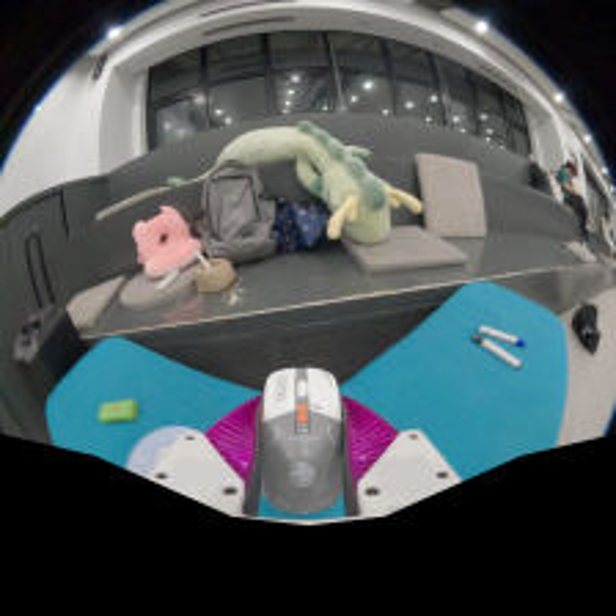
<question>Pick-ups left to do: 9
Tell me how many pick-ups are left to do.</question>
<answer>9 pick-ups</answer>
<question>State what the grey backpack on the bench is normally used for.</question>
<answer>It is used for carrying personal belongings on your back.</answer>
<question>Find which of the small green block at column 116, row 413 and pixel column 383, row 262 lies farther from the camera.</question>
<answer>Pixel column 383, row 262 is more distant.</answer>
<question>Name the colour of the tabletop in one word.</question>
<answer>Blue</answer>
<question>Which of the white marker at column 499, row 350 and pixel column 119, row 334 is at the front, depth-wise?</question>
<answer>The nearer one is the white marker at column 499, row 350.</answer>
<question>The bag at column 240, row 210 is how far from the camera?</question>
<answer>It's 89.7cm away.</answer>
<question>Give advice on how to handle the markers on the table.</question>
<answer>Grip them gently around the middle of the barrel and keep the caps on so the tips don't dry out.</answer>
